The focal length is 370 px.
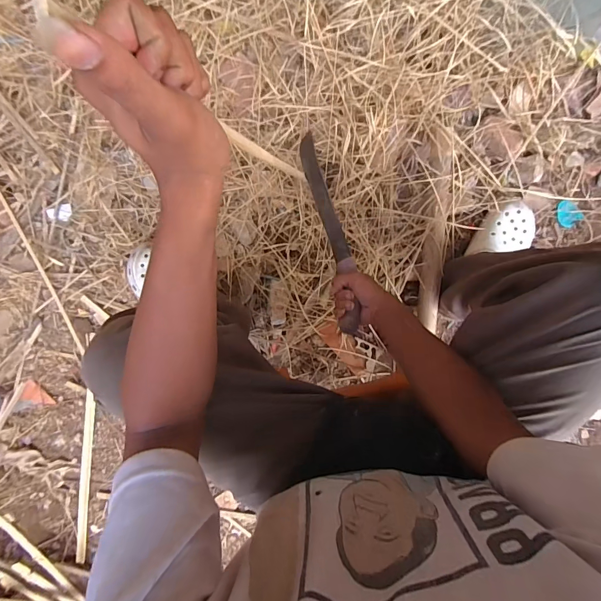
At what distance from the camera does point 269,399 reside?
499mm

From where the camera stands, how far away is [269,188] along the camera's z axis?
29.88 inches

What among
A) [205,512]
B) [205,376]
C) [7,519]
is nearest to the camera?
[205,512]

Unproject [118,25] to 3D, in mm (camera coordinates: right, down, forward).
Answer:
(-86, -130, 174)

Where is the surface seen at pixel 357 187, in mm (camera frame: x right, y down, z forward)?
(117, -231, 754)

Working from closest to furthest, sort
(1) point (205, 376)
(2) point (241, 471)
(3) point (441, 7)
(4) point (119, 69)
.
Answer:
(4) point (119, 69) → (1) point (205, 376) → (2) point (241, 471) → (3) point (441, 7)

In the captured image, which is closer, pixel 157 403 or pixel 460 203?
pixel 157 403

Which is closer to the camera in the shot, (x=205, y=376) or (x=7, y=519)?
(x=205, y=376)

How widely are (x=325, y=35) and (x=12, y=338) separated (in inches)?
36.57

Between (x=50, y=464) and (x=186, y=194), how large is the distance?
37.86 inches

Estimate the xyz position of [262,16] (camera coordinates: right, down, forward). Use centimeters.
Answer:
(-7.4, -54.8, 71.2)

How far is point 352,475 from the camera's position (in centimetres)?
40.7

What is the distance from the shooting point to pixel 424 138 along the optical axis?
2.397ft

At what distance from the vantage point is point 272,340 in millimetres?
843

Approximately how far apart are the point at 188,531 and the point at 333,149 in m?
0.698

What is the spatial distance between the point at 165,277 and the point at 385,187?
610 millimetres

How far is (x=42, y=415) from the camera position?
0.883m

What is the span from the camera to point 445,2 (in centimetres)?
66.7

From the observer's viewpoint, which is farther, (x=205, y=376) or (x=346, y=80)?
(x=346, y=80)

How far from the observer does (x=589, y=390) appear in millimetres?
391

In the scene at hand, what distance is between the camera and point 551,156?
76.1 cm

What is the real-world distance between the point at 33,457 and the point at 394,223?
1.008m

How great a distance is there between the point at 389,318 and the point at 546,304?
21.6 centimetres
